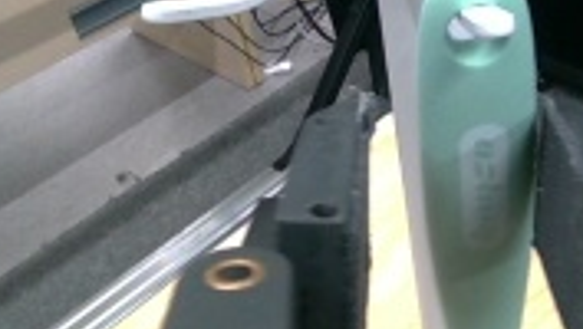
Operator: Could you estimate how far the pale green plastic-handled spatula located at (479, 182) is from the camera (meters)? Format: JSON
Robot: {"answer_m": 0.104}
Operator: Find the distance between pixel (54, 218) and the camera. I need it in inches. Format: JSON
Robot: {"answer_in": 65.6}
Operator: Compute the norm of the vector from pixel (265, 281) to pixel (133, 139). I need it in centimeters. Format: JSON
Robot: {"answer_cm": 180.1}
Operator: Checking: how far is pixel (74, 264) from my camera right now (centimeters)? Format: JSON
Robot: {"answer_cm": 155.1}
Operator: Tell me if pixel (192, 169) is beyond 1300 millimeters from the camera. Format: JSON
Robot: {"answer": true}
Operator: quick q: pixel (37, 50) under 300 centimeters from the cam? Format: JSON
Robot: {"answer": true}
